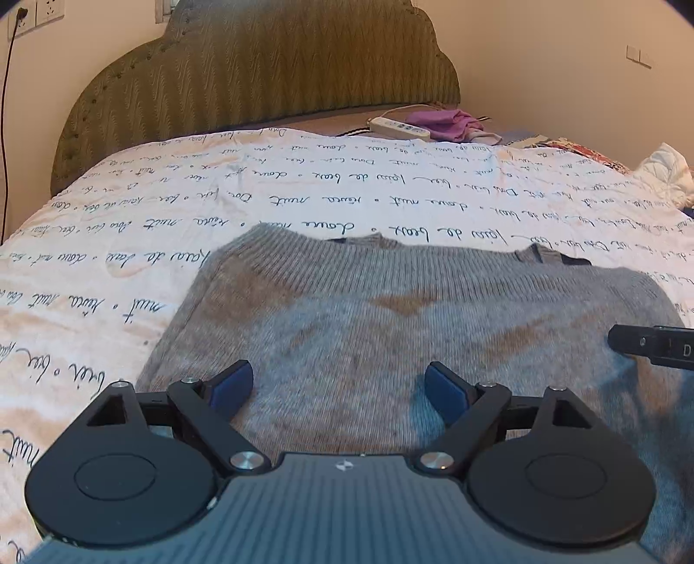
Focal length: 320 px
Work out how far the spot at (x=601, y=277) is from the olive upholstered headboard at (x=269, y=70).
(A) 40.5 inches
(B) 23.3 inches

A

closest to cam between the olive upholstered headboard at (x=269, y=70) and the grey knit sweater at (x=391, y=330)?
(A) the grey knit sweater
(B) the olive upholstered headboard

A

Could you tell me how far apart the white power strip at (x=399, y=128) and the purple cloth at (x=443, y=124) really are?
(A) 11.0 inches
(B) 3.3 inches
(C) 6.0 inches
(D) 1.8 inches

C

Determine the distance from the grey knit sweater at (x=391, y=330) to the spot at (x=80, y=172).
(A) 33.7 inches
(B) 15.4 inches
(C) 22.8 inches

A

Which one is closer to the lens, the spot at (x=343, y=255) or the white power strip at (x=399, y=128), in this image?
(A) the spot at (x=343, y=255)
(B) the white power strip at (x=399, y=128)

A

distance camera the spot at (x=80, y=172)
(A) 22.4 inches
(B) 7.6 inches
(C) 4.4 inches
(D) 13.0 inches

A

